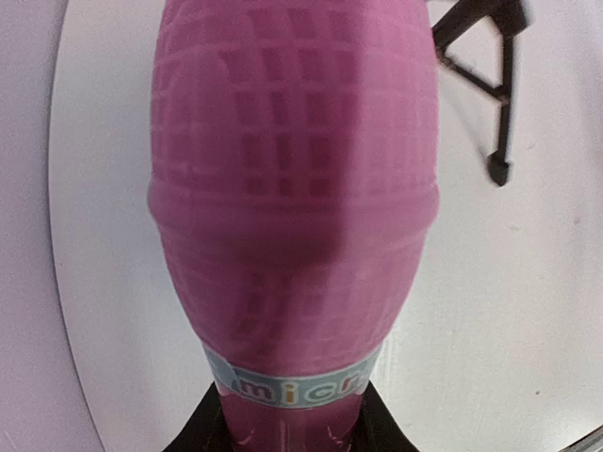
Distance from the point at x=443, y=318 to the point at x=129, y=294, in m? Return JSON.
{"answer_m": 0.202}
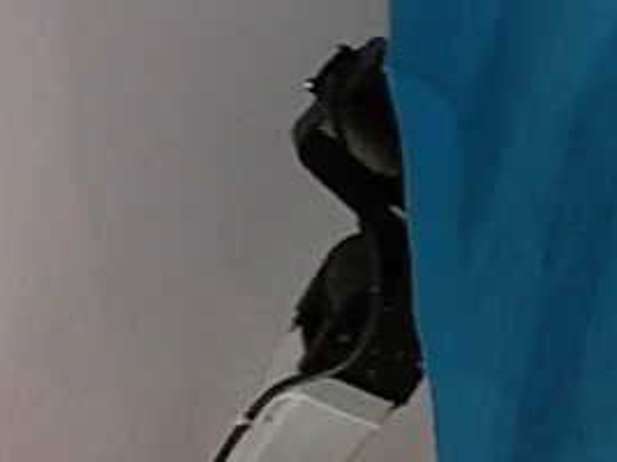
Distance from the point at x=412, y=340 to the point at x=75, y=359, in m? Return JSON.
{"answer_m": 0.345}
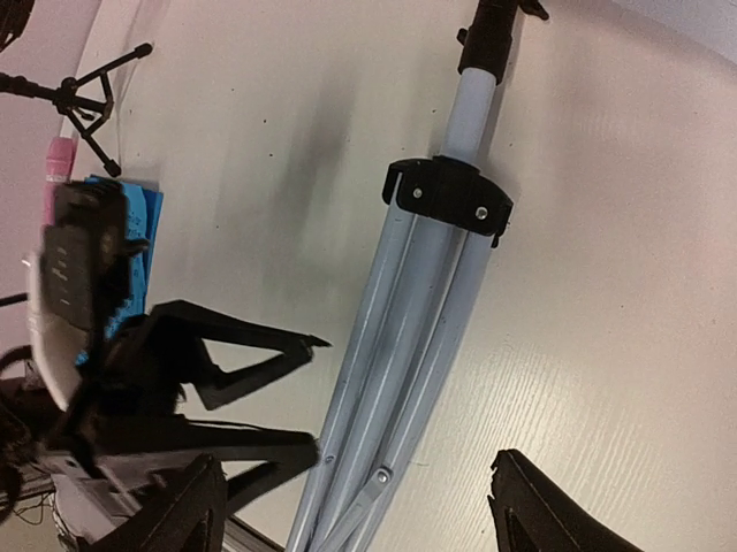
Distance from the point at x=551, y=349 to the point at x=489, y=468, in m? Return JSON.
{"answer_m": 0.085}
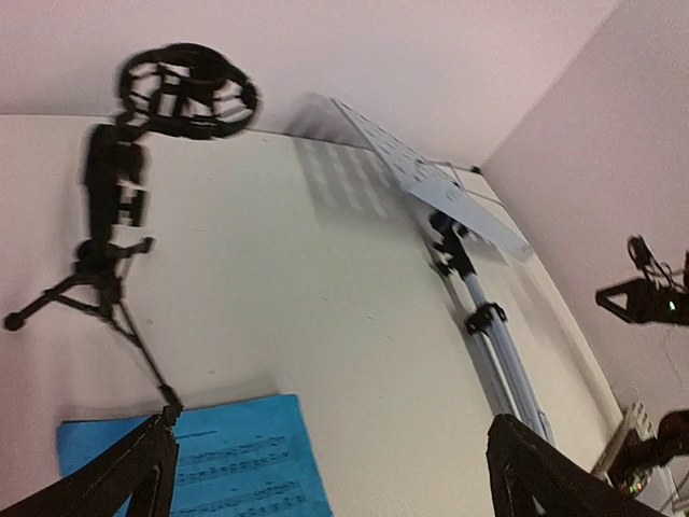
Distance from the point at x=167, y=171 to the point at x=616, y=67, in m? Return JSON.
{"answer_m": 0.944}
